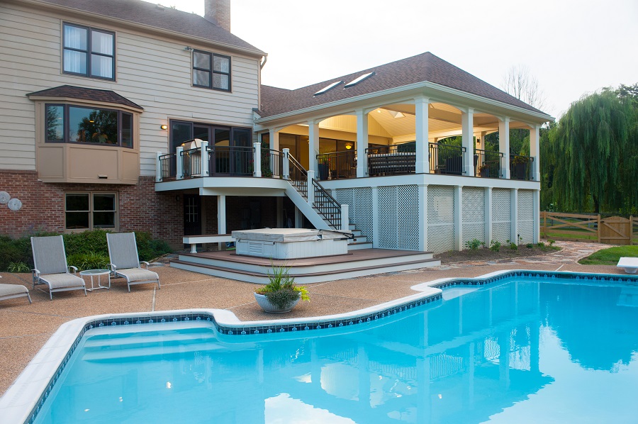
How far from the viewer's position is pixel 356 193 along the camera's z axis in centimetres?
1592

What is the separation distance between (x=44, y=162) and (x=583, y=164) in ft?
73.6

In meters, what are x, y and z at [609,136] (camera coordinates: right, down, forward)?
(13.41, -3.49, 22.38)

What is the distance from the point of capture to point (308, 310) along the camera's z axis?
26.7 ft

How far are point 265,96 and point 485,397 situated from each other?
1853 centimetres

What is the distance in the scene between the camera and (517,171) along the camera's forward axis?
1884 centimetres

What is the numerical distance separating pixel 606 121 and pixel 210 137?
720 inches

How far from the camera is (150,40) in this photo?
54.9 ft

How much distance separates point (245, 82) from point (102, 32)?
5.34m

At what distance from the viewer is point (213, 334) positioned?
739 centimetres

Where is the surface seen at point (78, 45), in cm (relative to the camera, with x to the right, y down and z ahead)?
(-759, -527, 1528)

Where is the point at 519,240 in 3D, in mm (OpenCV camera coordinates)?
(7526, 1049, 18141)

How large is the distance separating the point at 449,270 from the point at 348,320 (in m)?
6.11

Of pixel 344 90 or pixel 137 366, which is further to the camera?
pixel 344 90

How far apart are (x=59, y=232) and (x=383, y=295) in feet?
34.4

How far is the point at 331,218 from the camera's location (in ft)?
50.2

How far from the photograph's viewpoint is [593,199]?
2388 centimetres

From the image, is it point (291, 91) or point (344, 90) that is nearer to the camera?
point (344, 90)

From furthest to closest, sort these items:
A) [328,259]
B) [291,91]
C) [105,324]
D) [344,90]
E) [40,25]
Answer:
[291,91] → [344,90] → [40,25] → [328,259] → [105,324]

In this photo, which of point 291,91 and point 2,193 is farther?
point 291,91

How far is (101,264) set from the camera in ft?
40.4

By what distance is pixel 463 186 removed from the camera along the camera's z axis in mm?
15836

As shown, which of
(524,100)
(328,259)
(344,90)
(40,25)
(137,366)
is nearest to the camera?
(137,366)
